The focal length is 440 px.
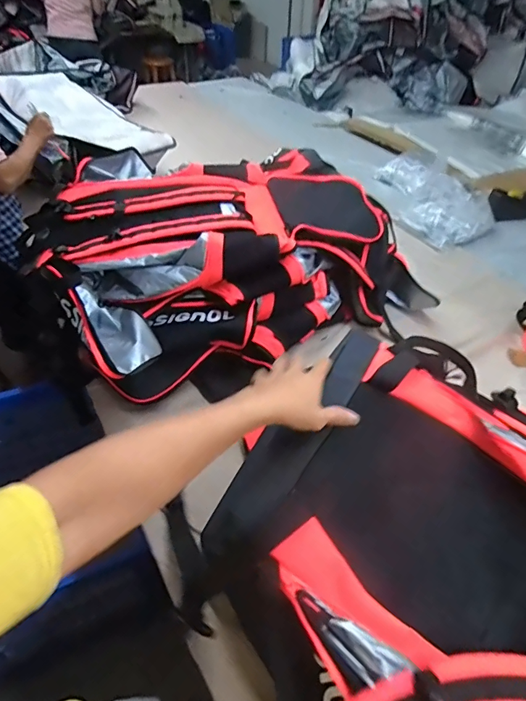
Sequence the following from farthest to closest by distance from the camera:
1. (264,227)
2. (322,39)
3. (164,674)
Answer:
(322,39) > (164,674) > (264,227)

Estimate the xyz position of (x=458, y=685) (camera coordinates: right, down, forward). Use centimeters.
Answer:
(20.7, 35.5, 47.1)

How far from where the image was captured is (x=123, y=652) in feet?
4.006

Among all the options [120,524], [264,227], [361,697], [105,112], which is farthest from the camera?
[105,112]

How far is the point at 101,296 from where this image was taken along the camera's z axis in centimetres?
90.4

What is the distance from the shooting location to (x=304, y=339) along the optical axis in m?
1.028

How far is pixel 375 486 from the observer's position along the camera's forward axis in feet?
2.027

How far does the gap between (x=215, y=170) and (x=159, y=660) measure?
1347 millimetres

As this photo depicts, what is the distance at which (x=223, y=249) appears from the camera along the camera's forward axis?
2.867ft

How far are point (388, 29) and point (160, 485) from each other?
8.837 ft

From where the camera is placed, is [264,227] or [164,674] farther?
[164,674]

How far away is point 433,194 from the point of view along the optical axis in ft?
5.083

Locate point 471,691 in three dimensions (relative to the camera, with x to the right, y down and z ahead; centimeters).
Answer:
(22.0, 35.8, 46.7)

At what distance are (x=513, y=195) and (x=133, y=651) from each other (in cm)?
182.2

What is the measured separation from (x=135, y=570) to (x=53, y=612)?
7.26 inches

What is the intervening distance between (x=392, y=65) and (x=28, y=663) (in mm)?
2938

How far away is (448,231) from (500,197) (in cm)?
26.7

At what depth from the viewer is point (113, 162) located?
3.817 feet

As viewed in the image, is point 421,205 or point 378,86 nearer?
point 421,205

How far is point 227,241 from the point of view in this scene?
90.0cm

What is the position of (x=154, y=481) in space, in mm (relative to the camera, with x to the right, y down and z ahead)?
(-96, 116, 396)

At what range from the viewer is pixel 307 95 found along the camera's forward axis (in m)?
2.372

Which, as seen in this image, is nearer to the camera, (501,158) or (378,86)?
(501,158)
